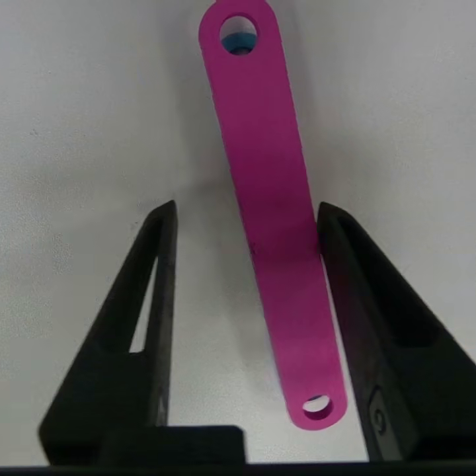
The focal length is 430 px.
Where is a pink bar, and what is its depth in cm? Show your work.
Pixel: (249, 78)
Endpoints: (242, 220), (312, 205)
Size in the image = √((312 − 242)² + (220 − 205)²) = 72 px
Real size ≈ 1.9 cm
Distance from the camera = focal length × real size ÷ size in the image = 430 × 1.9 ÷ 72 = 11.3 cm
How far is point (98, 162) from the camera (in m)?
0.12
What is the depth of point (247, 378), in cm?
14.5
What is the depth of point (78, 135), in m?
0.12
